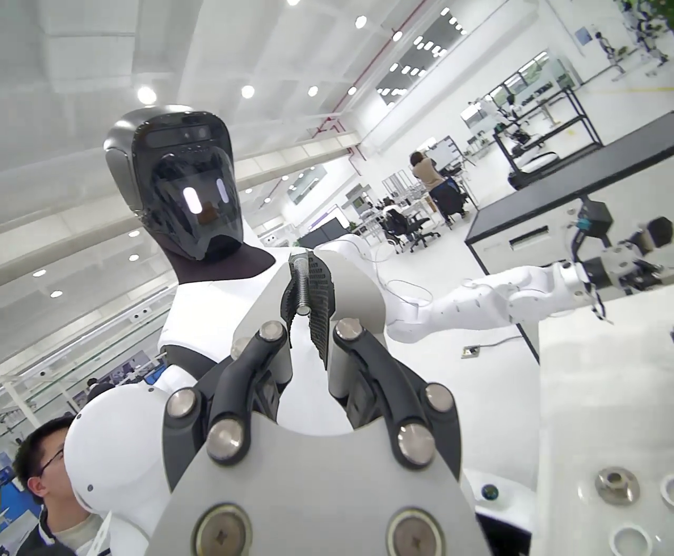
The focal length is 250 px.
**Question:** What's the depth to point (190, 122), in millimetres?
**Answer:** Its depth is about 339mm.

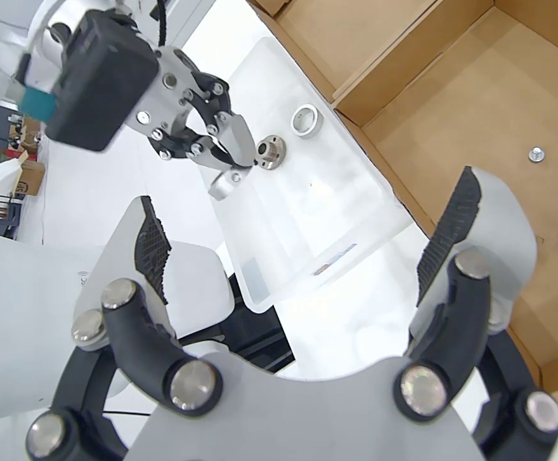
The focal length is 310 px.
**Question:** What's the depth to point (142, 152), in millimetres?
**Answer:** Its depth is about 2427mm.

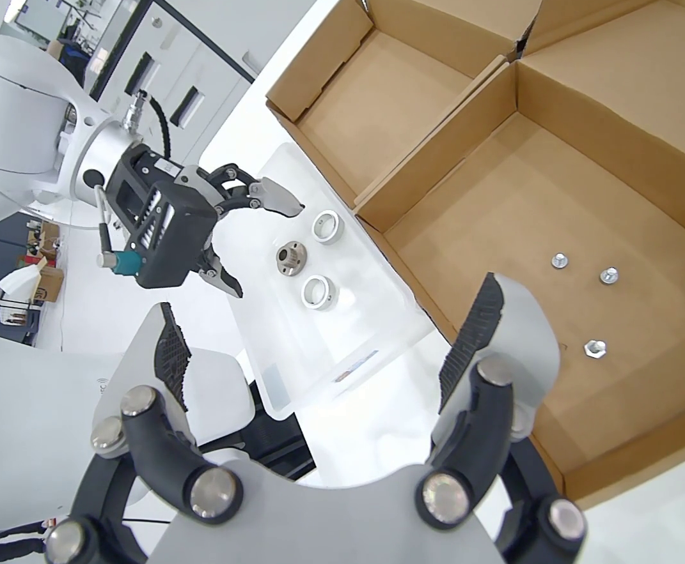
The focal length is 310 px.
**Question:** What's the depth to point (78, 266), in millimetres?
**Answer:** Its depth is about 3413mm.

